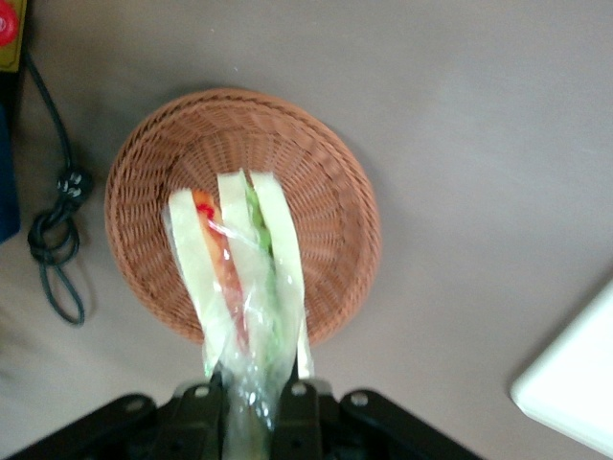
Q: Of the surface at [291, 392] and the surface at [565, 384], which one is farther from the camera?
A: the surface at [565, 384]
Q: I'd like the distance from the camera to the surface at [193, 421].
A: 9 cm
Q: Please tell me the depth of the surface at [210, 321] as seen from the camera.
A: 14 cm
Q: does the surface at [372, 98] sit further than 30 cm away from the lens
Write 1 for yes and 0 for no.
A: 1
Q: Please determine how far apart the surface at [228, 176] and the surface at [565, 384] are.
A: 50 cm
Q: The surface at [114, 367] vs the surface at [228, 176], which is nearer the lens?
A: the surface at [228, 176]
Q: The surface at [372, 98] and the surface at [114, 367]: distance?
A: 51 cm
